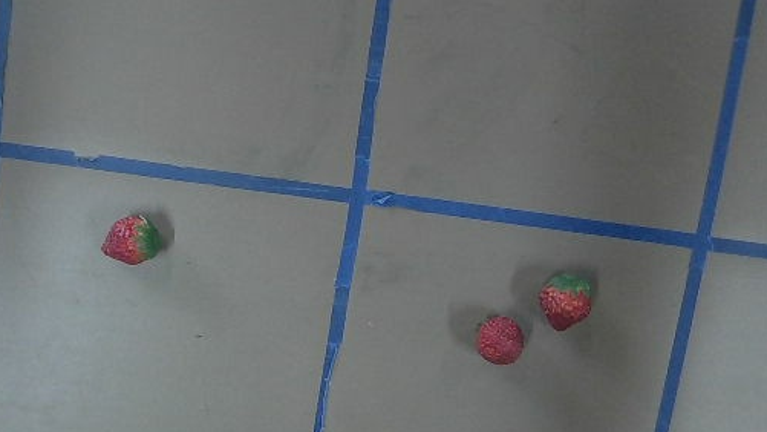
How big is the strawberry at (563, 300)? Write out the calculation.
True size ≈ 3.4 cm
Opposite edges: (543, 312), (590, 286)
Apparent size = √((590 - 543)² + (312 - 286)²) = 54 px
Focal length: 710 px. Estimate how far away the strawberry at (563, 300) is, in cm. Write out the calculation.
Distance from the camera = focal length · true size / apparent size = 710 · 3.4 / 54 = 44.7 cm
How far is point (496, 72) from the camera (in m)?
0.464
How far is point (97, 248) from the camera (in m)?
0.475
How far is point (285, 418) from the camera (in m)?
0.491
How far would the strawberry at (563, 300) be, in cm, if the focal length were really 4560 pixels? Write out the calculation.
Distance from the camera = focal length · true size / apparent size = 4560 · 3.4 / 54 = 287.1 cm
